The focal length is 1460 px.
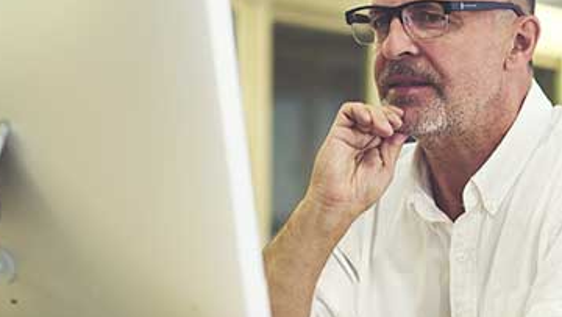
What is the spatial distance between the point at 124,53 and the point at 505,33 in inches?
38.6

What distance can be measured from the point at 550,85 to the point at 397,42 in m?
8.45

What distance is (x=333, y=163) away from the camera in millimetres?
2097

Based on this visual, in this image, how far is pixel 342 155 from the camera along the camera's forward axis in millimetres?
2102

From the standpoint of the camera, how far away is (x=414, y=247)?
2.27 metres

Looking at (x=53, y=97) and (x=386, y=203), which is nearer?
(x=53, y=97)

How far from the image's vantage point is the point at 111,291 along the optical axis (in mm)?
1443

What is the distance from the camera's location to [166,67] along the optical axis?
1343 mm

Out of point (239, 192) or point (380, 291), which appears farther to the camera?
point (380, 291)

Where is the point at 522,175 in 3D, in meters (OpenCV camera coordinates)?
(0.36, 0.03, 2.14)

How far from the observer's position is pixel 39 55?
4.76 feet

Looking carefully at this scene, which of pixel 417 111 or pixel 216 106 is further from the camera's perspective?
pixel 417 111

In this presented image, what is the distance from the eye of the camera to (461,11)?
214cm

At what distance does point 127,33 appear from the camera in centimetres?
137

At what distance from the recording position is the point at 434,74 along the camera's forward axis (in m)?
2.16

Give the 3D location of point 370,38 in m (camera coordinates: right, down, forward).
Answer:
(0.14, -0.19, 2.32)

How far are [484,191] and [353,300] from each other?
11.8 inches

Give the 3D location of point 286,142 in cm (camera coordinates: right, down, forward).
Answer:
(3, -9, 872)

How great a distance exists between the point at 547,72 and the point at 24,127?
9130 mm

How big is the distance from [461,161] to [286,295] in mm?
352

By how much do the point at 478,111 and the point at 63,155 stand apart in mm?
913
